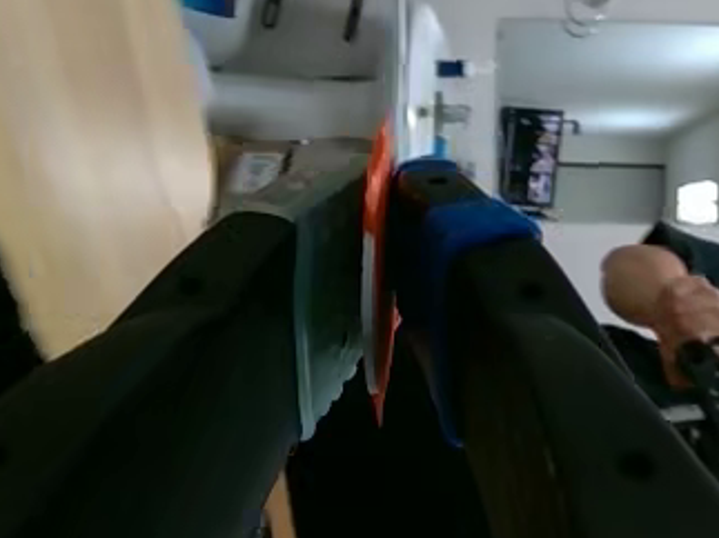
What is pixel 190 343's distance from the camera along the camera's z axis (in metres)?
0.082

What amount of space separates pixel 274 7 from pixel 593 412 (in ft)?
8.446

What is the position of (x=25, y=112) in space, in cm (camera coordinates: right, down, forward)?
(-14.8, -7.1, 40.2)

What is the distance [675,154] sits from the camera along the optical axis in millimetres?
2406

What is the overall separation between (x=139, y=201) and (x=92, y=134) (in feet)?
0.234

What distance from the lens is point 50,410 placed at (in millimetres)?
73

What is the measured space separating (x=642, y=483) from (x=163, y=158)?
0.525m

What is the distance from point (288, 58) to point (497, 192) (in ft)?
2.373

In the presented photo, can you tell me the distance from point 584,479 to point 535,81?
251.5 cm

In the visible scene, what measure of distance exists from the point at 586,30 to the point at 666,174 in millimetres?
480

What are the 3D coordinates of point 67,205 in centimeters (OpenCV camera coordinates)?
(-14.3, -3.2, 44.9)

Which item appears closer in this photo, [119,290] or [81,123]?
[81,123]

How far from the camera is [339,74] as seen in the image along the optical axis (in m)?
2.492

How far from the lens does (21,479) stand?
0.066 metres

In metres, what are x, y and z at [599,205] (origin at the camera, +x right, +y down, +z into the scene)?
(0.701, -0.183, 2.482)

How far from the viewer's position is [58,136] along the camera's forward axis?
0.432m

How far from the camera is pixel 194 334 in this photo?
0.271ft

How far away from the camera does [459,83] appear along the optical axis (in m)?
2.473

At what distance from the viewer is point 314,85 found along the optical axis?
7.846ft
